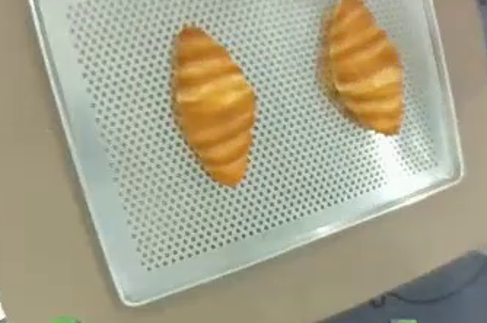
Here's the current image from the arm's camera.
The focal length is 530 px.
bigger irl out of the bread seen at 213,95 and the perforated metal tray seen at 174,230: the perforated metal tray
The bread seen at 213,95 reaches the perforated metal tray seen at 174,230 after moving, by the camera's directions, 4 centimeters left, 12 centimeters down and 5 centimeters forward.
